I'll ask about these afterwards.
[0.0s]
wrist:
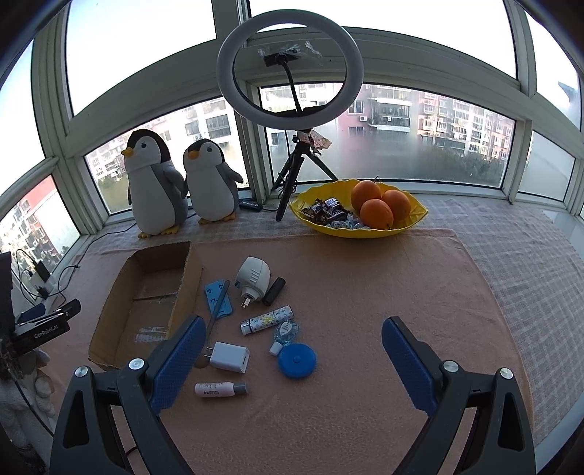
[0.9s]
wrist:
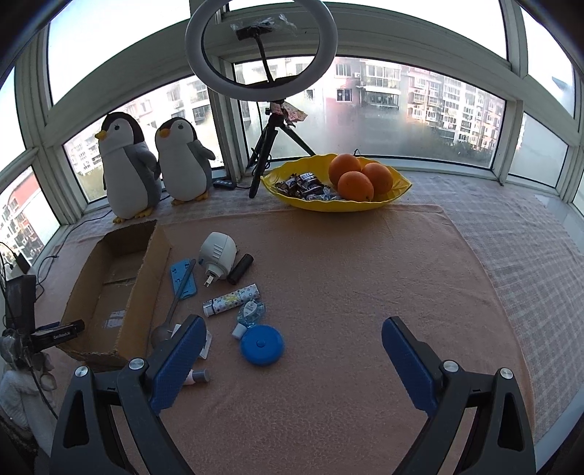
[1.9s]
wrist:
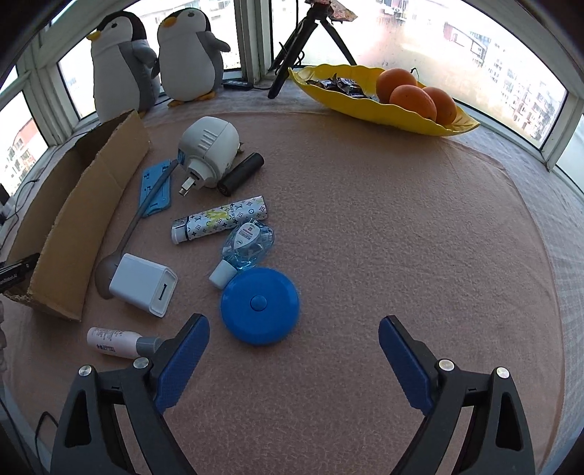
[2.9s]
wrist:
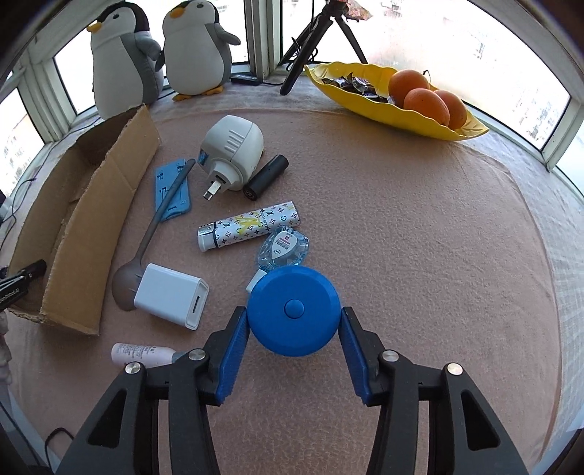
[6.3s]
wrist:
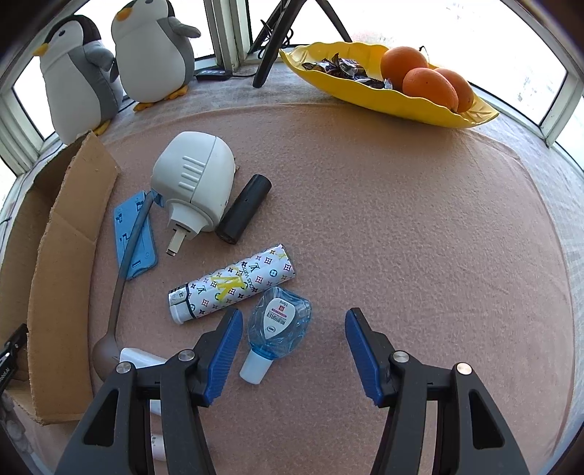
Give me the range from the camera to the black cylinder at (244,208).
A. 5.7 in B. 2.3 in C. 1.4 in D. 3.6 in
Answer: A.
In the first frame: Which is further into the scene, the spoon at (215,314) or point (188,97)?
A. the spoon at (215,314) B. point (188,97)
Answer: B.
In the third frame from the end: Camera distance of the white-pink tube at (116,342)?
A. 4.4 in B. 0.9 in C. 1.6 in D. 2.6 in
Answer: A.
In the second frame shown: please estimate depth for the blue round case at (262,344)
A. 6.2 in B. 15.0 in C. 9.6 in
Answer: C.
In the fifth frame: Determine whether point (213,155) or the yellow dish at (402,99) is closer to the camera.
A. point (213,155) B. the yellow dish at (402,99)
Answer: A.
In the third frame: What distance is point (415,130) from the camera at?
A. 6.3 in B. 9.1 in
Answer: B.
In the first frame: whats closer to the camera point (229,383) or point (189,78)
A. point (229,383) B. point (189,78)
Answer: A.
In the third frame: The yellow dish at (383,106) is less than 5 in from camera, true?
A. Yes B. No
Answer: B.
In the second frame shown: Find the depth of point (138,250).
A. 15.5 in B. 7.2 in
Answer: A.
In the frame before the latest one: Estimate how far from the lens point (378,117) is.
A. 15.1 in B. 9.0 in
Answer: B.
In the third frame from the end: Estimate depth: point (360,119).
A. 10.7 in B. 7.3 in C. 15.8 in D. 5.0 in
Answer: A.
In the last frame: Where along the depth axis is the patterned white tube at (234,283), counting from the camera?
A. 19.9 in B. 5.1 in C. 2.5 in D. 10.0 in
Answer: B.
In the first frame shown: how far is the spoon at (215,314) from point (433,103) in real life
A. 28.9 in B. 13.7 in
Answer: A.
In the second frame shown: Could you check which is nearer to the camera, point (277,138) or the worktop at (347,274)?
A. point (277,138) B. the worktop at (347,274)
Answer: B.
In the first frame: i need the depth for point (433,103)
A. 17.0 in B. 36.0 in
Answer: A.
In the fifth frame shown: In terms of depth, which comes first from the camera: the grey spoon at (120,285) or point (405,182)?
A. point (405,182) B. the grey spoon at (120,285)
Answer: B.
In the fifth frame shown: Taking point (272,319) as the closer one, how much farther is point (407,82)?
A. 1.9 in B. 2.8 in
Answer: B.
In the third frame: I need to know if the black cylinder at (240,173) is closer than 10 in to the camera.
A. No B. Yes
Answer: B.
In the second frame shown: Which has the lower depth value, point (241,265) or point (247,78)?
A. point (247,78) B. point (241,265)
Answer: B.
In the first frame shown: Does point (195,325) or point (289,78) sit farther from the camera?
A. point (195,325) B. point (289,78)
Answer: B.
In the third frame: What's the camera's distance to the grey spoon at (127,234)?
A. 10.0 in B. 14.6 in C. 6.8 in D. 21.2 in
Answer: C.
